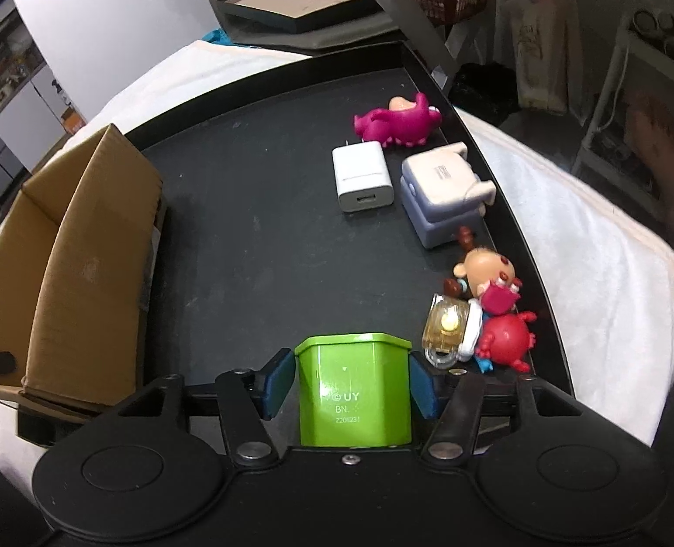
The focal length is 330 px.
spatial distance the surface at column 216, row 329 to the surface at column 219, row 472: 6.2 in
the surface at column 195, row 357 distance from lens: 7.4 in
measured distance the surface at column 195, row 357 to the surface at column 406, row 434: 5.5 in
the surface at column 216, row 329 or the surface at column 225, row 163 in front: the surface at column 216, row 329
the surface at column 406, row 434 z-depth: 4.3 in
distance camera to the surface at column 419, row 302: 7.0 in
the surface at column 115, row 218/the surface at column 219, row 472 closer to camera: the surface at column 219, row 472
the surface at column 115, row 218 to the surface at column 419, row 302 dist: 7.7 in
